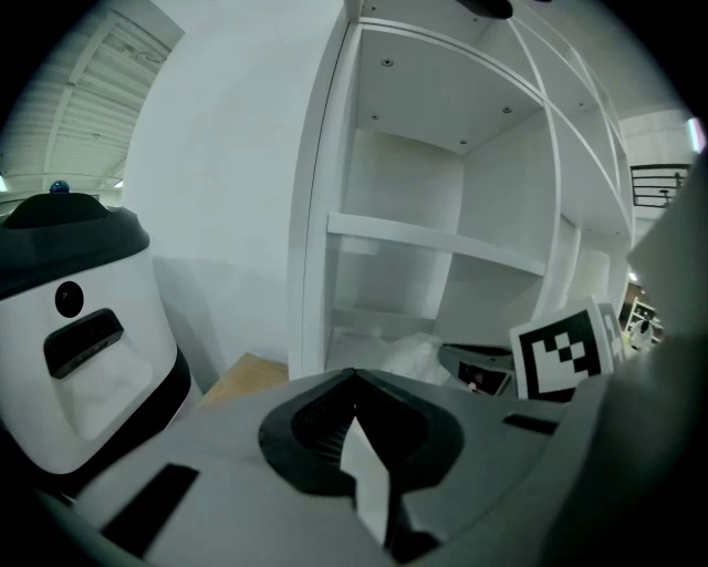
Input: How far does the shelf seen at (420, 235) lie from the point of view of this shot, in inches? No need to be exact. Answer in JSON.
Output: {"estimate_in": 5}
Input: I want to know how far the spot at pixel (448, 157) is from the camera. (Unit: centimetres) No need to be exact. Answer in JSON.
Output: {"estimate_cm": 31}
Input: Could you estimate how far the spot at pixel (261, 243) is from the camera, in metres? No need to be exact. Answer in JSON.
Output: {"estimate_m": 0.37}
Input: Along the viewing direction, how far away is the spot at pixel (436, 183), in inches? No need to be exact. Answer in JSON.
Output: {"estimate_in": 13}
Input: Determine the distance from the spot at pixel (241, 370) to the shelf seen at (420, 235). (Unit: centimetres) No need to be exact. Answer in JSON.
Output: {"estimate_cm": 48}
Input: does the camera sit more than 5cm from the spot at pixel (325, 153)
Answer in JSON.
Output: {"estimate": true}
